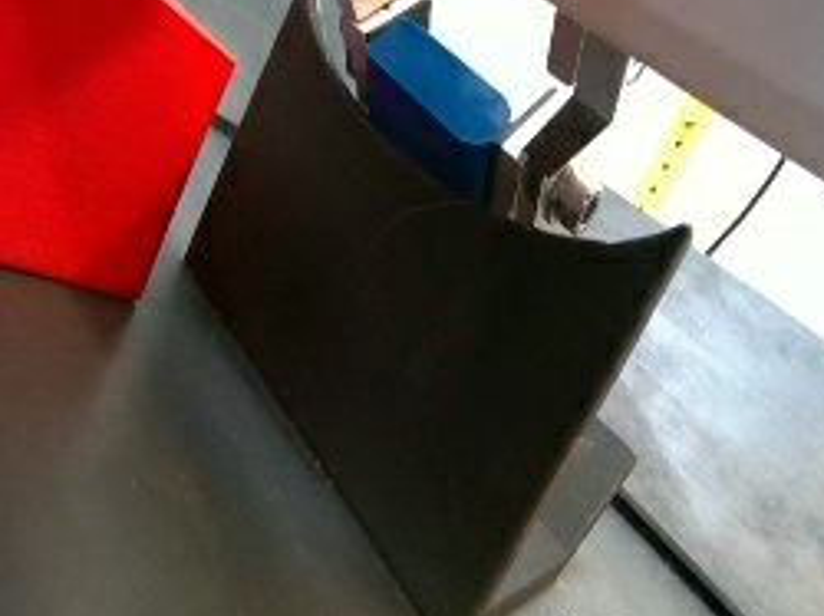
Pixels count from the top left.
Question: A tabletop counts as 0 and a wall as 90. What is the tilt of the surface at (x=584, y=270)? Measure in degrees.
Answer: 89°

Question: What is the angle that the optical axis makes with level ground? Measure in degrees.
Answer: 8°

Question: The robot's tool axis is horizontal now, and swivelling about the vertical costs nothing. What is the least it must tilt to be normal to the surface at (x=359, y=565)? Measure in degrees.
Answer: 90°

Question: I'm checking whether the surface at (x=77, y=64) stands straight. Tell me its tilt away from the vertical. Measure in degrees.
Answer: 1°

